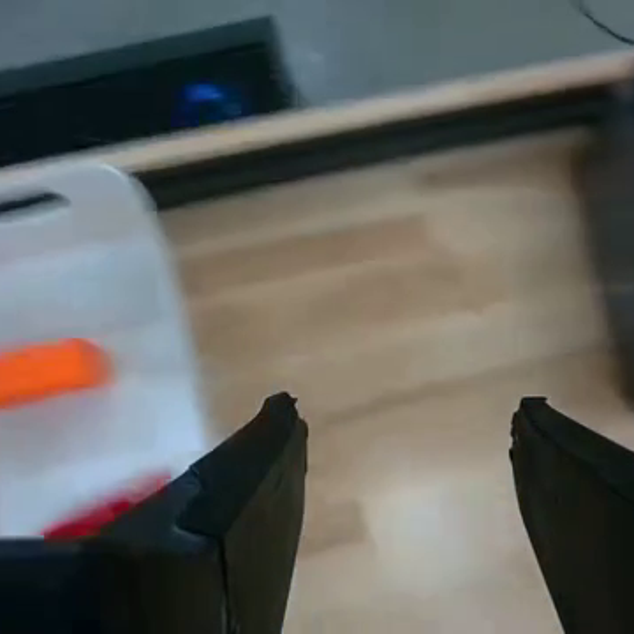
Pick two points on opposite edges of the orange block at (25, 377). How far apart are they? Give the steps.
Real size ~ 2.7 cm
Endpoints: (19, 349), (31, 400)
Size in pixels = sqrt((31 - 19)**2 + (400 - 349)**2) = 52 px
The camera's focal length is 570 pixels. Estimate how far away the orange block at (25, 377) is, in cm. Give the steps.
Distance from the camera = focal length * real size / size in pixels = 570 * 2.7 / 52 = 29.6 cm
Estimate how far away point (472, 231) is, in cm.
33.9
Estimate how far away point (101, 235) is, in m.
0.307
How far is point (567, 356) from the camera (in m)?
0.335
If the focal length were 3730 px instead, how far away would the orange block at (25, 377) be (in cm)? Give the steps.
Distance from the camera = focal length * real size / size in pixels = 3730 * 2.7 / 52 = 193.7 cm
